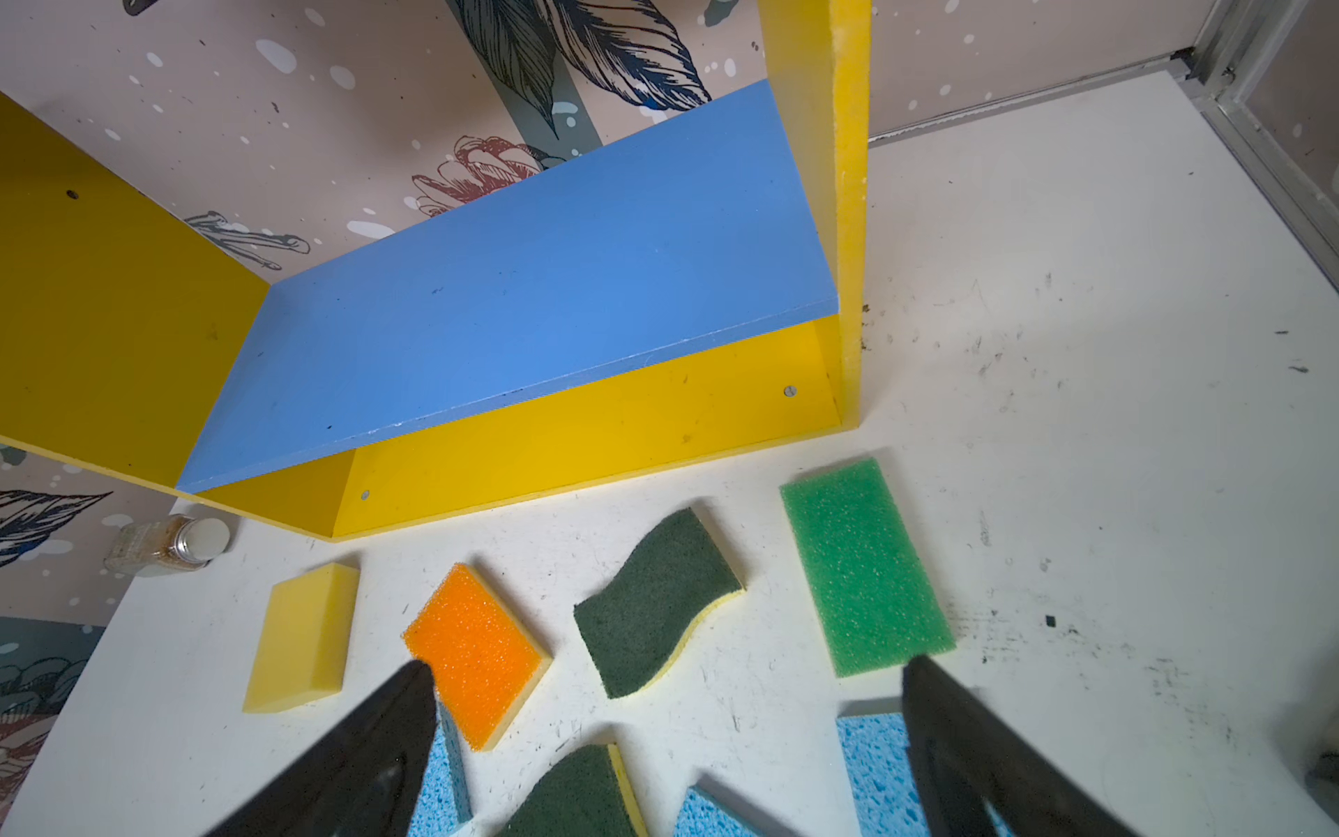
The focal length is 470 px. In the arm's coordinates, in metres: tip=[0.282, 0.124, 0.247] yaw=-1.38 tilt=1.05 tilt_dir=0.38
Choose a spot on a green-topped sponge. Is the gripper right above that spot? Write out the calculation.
Green-topped sponge: pixel (866, 566)
Spot straight below the gripper: (787, 708)
Error right in the image ≈ 0.060 m
Error up in the image ≈ 0.070 m
Image right, in the arm's axes = (cos(yaw), sin(yaw)) = (cos(-1.38), sin(-1.38)) = (0.190, -0.982)
Image up, in the arm's axes = (-sin(yaw), cos(yaw)) = (0.982, 0.190)
Move = error right × image right + error up × image up = 0.060 × (0.190, -0.982) + 0.070 × (0.982, 0.190) = (0.080, -0.046) m
New position = tip + move = (0.282, 0.124) + (0.080, -0.046) = (0.362, 0.078) m
Distance to move = √(0.080² + (-0.046)²) = 0.092 m
Lined up (within 0.02 m)? 0.092 ≥ 0.02, so no
